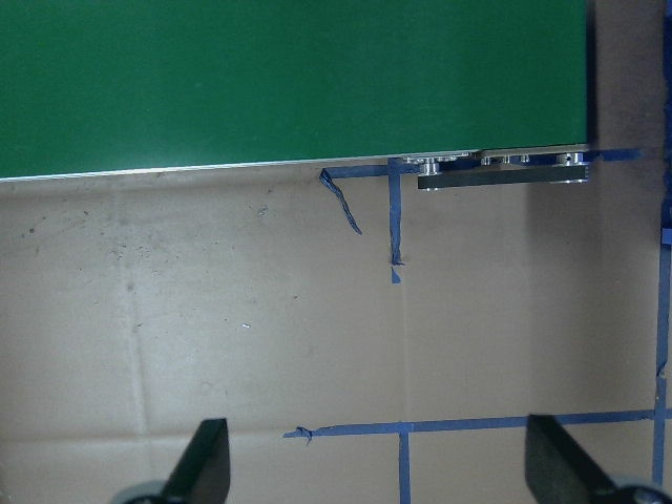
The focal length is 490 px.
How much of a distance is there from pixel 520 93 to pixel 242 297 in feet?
0.936

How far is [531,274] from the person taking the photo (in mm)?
439

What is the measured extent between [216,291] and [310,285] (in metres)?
0.086

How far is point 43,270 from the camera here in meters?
0.448

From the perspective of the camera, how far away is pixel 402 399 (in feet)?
1.496

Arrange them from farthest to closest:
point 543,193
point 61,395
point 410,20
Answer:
point 61,395 > point 543,193 > point 410,20

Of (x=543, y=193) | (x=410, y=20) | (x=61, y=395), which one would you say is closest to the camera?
(x=410, y=20)

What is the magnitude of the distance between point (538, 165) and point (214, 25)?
10.10 inches

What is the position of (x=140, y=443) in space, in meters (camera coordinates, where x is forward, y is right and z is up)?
(0.467, -0.190, -0.184)

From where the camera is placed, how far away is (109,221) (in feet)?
1.447

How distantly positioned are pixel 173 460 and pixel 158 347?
11.3 centimetres

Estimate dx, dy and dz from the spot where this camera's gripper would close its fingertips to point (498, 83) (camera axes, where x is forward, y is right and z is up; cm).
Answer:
(19.0, 10.3, 17.8)

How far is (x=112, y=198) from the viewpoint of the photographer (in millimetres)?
439

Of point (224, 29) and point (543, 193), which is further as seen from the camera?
point (543, 193)

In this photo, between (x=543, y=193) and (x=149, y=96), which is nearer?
(x=149, y=96)

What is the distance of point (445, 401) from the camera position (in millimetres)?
455

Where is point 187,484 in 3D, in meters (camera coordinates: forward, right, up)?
(0.111, -0.034, -0.053)

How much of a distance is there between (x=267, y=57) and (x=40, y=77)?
16.8 cm

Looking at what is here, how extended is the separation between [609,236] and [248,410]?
0.365 meters

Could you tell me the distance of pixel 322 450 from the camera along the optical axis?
46.4cm

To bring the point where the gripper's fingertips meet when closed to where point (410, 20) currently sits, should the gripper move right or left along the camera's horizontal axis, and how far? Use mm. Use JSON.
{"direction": "right", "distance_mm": 39}

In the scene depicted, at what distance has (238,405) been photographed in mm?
460

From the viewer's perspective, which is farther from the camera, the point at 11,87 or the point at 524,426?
the point at 524,426

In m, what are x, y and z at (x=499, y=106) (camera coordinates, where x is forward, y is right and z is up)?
(0.351, 0.116, 0.105)

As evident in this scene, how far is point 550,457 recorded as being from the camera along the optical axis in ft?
0.419

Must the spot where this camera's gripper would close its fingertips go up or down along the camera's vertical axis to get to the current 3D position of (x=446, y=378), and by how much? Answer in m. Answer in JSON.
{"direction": "down", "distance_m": 0.060}

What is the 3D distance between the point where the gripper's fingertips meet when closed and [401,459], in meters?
0.336
